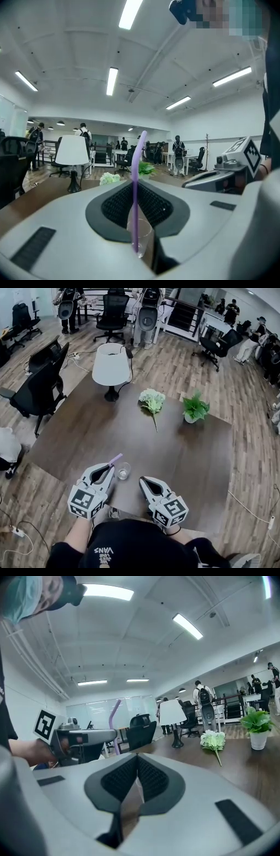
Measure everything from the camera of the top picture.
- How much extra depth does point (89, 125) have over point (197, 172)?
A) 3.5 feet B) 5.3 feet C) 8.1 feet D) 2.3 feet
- A)
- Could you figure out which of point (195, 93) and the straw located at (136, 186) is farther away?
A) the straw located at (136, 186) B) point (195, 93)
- B)
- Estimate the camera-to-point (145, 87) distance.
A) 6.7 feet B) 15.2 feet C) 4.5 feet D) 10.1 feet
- D)
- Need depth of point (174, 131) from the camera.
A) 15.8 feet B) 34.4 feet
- A)
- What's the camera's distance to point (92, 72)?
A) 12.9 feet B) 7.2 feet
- B)
